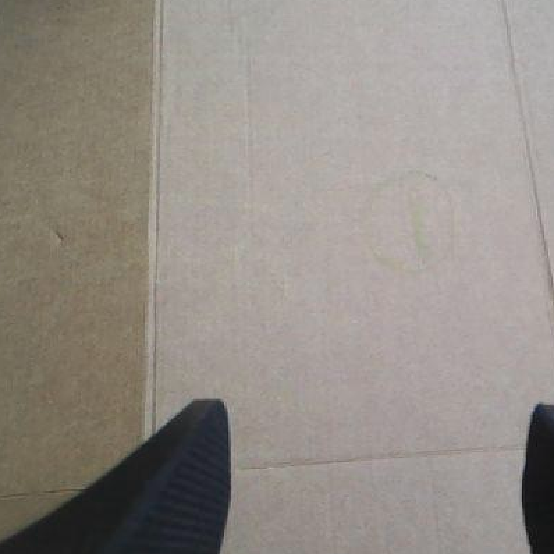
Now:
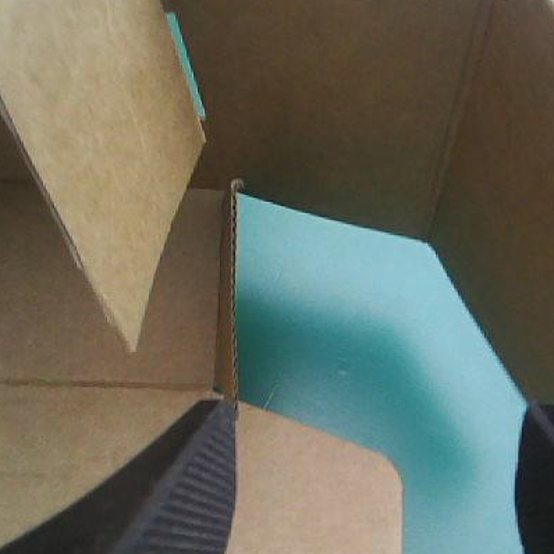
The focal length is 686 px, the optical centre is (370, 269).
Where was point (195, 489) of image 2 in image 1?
on the gripper
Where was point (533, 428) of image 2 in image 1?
on the gripper
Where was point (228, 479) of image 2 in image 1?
on the gripper
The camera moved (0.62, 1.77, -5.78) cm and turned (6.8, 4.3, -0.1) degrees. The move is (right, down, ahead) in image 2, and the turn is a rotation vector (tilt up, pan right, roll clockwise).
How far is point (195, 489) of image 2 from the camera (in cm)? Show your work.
In image 1: it moves with the camera, so can't triangulate
Depth ≈ 9.7 cm
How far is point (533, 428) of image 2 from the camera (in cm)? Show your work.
In image 1: it moves with the camera, so can't triangulate
Depth ≈ 11.1 cm
